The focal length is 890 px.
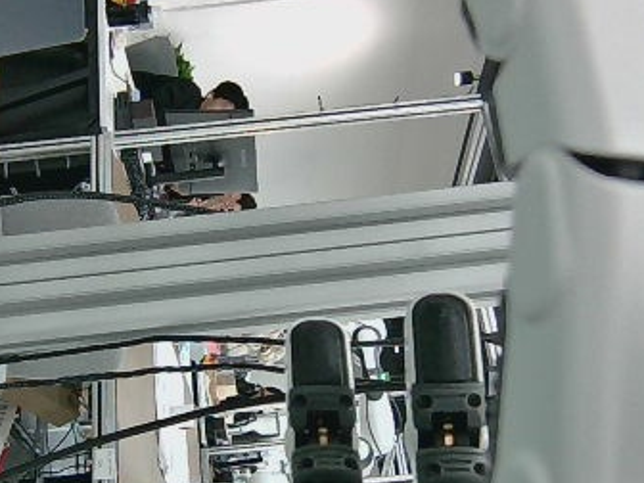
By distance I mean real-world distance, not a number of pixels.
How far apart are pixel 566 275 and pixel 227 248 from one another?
375 millimetres

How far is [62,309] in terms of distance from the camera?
1.457 feet

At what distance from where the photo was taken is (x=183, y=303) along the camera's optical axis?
1.470 feet

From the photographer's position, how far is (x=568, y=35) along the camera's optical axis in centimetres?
10.2

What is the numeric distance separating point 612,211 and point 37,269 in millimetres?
400

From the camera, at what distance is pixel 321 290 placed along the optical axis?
1.493 feet

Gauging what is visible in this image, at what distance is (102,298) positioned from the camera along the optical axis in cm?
44.9

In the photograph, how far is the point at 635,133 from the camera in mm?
96

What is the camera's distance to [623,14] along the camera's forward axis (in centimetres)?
10.3

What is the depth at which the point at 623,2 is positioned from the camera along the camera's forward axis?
4.10 inches

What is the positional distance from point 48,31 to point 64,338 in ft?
2.42

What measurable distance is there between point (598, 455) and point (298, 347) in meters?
0.17

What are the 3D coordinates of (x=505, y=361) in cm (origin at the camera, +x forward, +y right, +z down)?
(9.8, 2.0, 1.3)

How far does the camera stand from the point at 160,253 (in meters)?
0.46

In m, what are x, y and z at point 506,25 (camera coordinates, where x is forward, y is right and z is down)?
(0.110, 0.022, -0.025)

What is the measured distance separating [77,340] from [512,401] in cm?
38.3

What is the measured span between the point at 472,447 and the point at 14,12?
1017 millimetres

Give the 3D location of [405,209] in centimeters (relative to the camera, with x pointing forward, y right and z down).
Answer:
(47.3, 4.3, -1.6)
